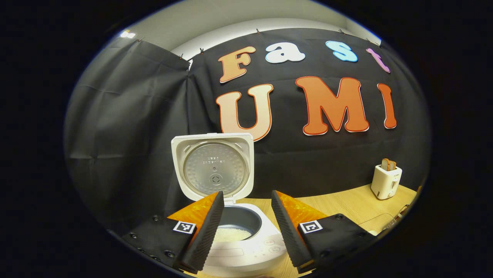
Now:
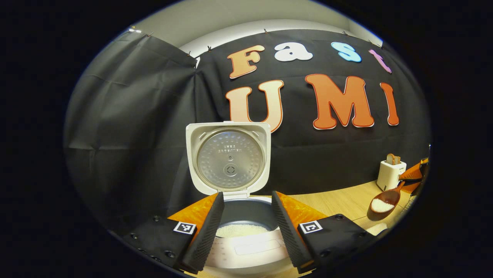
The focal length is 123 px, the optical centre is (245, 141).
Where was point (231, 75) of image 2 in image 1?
[221, 80]
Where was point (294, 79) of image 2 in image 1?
[284, 82]
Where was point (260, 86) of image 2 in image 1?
[249, 91]
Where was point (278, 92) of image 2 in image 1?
[267, 97]
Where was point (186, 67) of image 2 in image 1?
[179, 71]
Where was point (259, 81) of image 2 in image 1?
[248, 85]
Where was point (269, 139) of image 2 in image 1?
[251, 150]
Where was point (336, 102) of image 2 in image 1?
[328, 107]
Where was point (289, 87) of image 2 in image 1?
[278, 91]
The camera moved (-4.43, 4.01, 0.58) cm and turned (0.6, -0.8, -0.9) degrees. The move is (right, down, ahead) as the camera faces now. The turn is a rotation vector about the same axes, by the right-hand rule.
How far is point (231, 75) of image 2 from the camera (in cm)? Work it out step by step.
In image 1: (221, 80)
Lens distortion: too large to triangulate
Depth ≈ 71.9 cm
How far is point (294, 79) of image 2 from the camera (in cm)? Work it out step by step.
In image 1: (284, 82)
Lens distortion: too large to triangulate
Depth ≈ 52.0 cm
